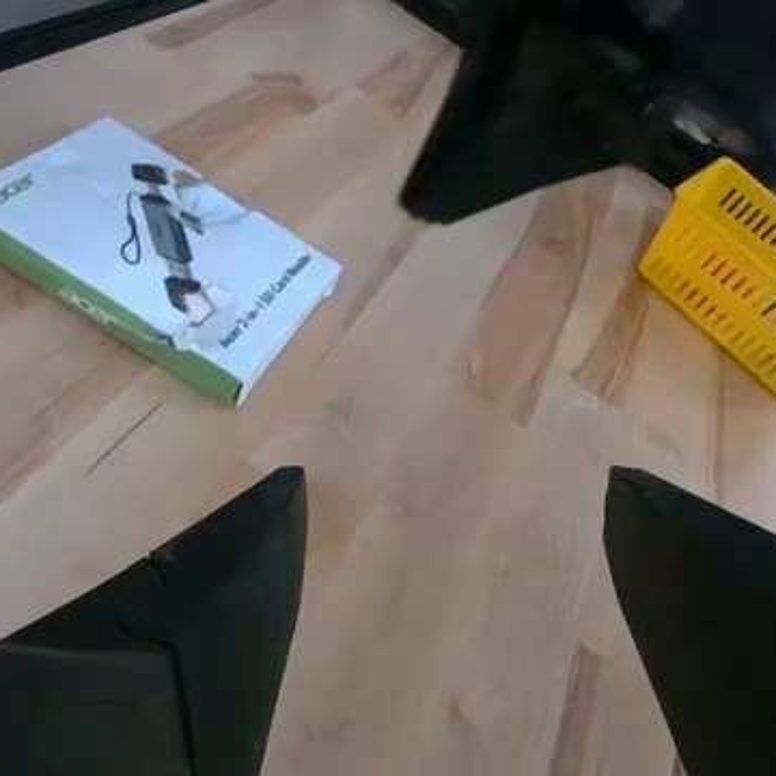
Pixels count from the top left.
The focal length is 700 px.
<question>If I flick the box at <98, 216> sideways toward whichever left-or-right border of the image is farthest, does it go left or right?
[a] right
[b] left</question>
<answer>[a]</answer>
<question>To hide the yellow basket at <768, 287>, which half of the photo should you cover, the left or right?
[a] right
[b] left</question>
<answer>[a]</answer>
